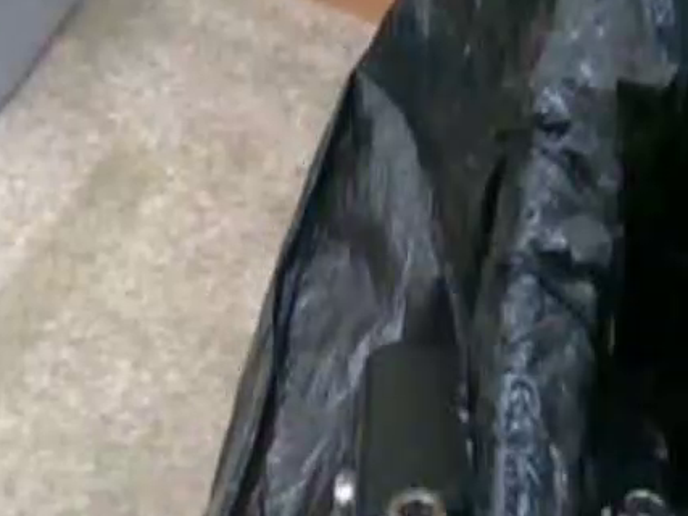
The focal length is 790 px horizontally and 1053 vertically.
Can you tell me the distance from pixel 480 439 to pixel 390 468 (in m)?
0.014

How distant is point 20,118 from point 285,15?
0.693ft

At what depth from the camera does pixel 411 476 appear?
98mm

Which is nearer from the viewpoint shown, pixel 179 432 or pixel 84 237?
pixel 179 432

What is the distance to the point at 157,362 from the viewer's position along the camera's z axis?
47.0 centimetres

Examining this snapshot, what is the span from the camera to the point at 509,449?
89 millimetres

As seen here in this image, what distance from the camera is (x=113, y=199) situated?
537 mm

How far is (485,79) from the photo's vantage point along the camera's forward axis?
126 millimetres

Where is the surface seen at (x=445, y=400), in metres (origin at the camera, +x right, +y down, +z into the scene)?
(0.014, 0.015, 0.107)

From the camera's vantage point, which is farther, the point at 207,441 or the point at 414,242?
the point at 207,441

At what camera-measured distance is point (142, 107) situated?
0.586 m

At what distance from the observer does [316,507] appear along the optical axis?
0.124 metres

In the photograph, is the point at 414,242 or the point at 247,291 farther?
the point at 247,291

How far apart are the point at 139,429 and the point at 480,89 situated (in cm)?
35.7

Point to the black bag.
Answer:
[553,284]

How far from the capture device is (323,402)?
13.2 centimetres

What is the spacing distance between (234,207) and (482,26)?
1.385 ft

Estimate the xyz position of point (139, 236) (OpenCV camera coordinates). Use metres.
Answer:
(-0.130, -0.010, 0.522)
